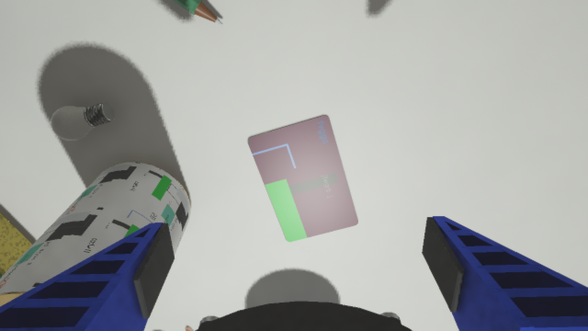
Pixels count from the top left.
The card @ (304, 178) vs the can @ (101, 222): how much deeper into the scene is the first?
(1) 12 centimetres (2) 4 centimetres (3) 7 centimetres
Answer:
(3) 7 centimetres
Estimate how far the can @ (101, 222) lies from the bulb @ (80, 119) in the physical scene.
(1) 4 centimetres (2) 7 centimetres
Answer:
(2) 7 centimetres
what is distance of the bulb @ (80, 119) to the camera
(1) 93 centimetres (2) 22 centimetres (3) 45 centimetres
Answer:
(2) 22 centimetres
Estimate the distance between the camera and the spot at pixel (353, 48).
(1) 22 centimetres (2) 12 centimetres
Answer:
(1) 22 centimetres
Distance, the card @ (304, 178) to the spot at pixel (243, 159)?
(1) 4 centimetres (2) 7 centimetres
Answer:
(1) 4 centimetres
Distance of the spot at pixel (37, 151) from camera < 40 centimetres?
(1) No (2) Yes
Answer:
(2) Yes
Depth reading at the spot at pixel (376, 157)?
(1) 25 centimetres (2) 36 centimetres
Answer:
(1) 25 centimetres
